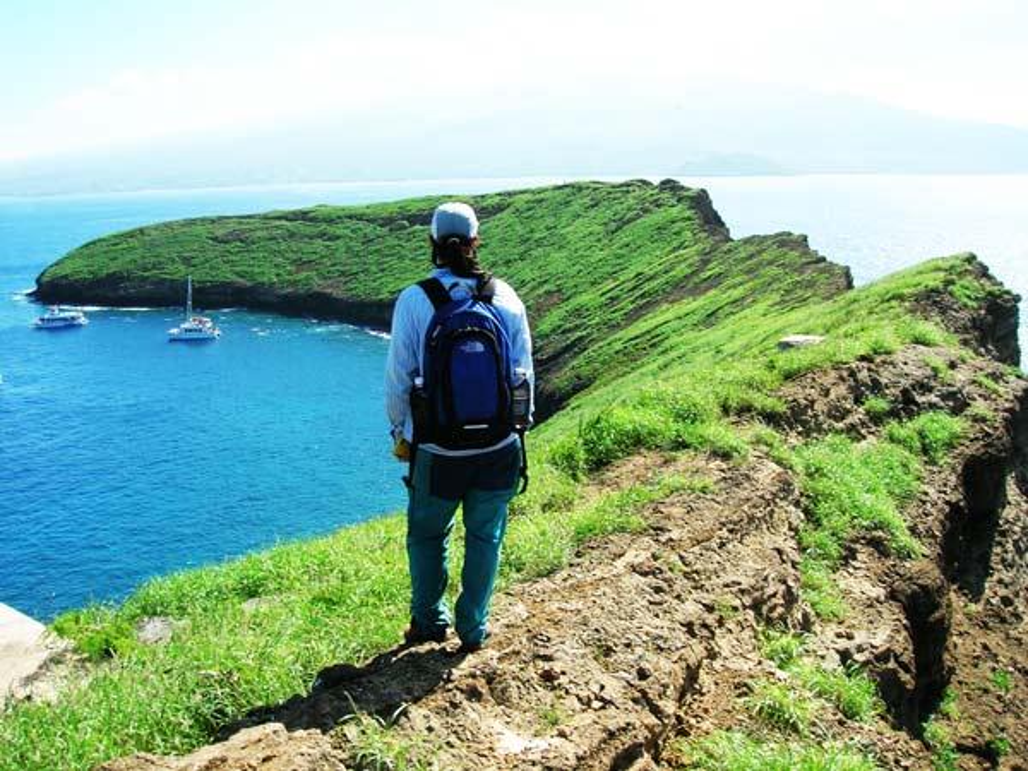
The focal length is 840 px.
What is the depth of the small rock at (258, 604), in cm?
1065.6
